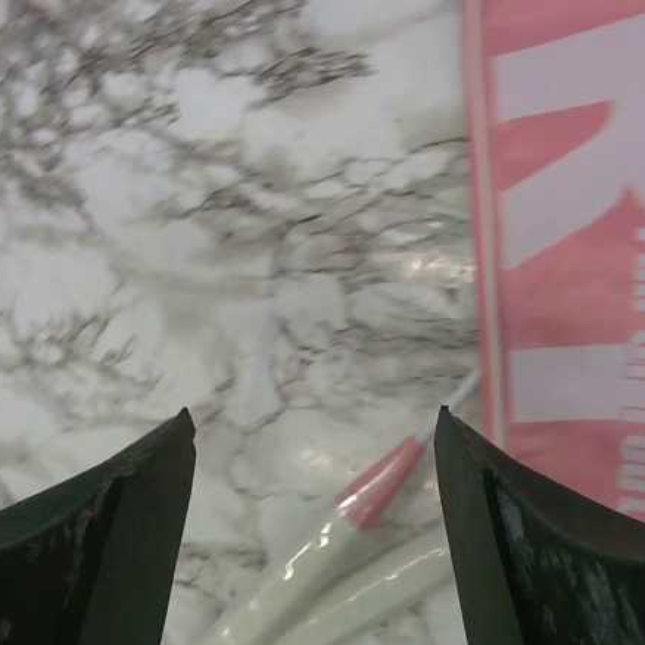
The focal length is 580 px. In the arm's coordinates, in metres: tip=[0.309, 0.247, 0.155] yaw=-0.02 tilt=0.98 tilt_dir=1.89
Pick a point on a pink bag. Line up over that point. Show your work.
Pink bag: pixel (638, 124)
Spot straight below the gripper: (452, 405)
Error right in the image ≈ 0.080 m
Error up in the image ≈ 0.101 m
Image right, in the arm's axes = (cos(yaw), sin(yaw)) = (cos(-0.02), sin(-0.02)) = (1.000, -0.020)
Image up, in the arm's axes = (-sin(yaw), cos(yaw)) = (0.020, 1.000)
Move = error right × image right + error up × image up = 0.080 × (1.000, -0.020) + 0.101 × (0.020, 1.000) = (0.082, 0.099) m
Target = tip + move = (0.309, 0.247) + (0.082, 0.099) = (0.391, 0.346) m
Length of the move = √(0.082² + 0.099²) = 0.129 m
Lined up before moving (within 0.02 m)? 0.129 ≥ 0.02, so no
